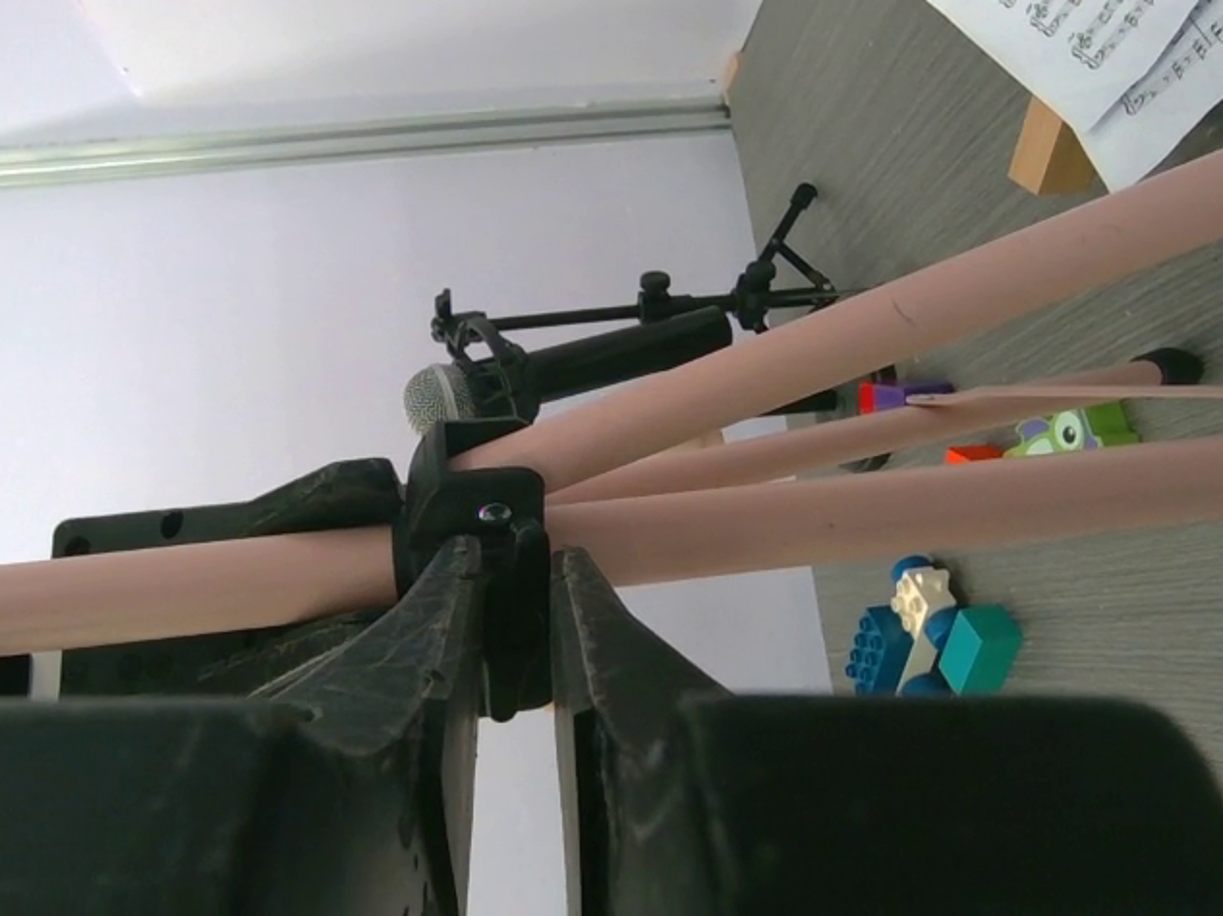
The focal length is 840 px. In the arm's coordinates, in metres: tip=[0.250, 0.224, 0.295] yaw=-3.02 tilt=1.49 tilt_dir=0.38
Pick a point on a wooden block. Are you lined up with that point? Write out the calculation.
Wooden block: pixel (1053, 171)
Going straight down, the gripper lands at: (517, 563)
Gap right in the image: about -0.209 m (measured in the arm's xy plane; from this camera angle, the point appears right of the landing spot)
Gap up in the image: about -0.137 m (measured in the arm's xy plane; from this camera angle, the point appears above the landing spot)
Image right, in the arm's axes = (cos(yaw), sin(yaw)) = (cos(-3.02), sin(-3.02)) = (-0.993, -0.121)
Image up, in the arm's axes = (-sin(yaw), cos(yaw)) = (0.121, -0.993)
Move = gap right * image right + gap up * image up = -0.209 * (-0.993, -0.121) + (-0.137) * (0.121, -0.993) = (0.191, 0.161) m
Goal = tip + move = (0.250, 0.224) + (0.191, 0.161) = (0.441, 0.385) m
Length of the move = sqrt(0.191^2 + 0.161^2) = 0.250 m
Lined up (within 0.02 m)? 0.250 >= 0.02, so no
